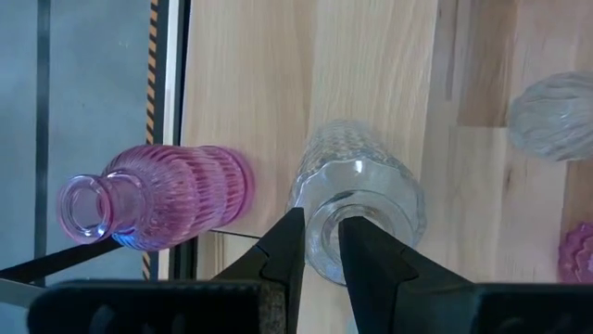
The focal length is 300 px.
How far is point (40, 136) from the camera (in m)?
1.41
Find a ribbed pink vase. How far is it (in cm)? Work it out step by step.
Location: (170, 191)
Edge pixels: (155, 146), (155, 250)
Apparent span = 250 - 146 = 104 px
True span ~ 5.6 cm
Depth = focal length * true span / apparent span = 300 * 5.6 / 104 = 16.2 cm
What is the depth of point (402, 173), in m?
0.12
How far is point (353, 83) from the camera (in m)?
0.23
